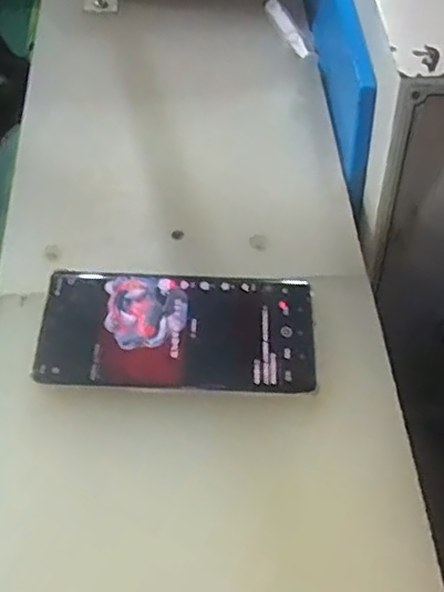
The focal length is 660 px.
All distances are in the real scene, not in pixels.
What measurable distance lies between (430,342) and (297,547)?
0.757 ft

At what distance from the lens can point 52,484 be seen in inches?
14.22

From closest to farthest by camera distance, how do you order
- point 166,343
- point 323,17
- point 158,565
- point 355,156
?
point 158,565, point 166,343, point 355,156, point 323,17

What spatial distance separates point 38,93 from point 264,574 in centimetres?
37.1

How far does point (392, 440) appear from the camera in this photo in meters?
0.37

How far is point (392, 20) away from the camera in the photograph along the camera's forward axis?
42.0 centimetres

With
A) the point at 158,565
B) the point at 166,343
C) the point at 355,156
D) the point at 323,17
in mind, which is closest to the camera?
the point at 158,565

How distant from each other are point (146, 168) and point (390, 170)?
6.66 inches

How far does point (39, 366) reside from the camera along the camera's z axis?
382 mm

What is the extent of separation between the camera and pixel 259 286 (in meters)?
0.41

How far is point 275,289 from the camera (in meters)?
0.41

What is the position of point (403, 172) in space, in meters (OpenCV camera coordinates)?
(0.118, -0.081, 0.431)

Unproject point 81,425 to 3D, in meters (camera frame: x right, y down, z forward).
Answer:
(-0.078, 0.071, 0.372)

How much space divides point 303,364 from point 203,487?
0.09 m

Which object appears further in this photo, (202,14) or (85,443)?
(202,14)

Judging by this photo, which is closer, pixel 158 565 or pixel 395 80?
pixel 158 565

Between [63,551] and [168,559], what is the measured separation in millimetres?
53

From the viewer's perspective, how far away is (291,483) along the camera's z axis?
0.37m

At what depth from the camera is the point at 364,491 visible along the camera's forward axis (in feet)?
1.20

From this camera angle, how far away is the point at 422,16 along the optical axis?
42.7 centimetres

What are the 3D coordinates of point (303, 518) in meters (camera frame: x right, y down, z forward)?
(0.043, 0.116, 0.363)

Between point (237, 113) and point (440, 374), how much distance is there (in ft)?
0.86

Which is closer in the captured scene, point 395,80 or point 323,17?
point 395,80
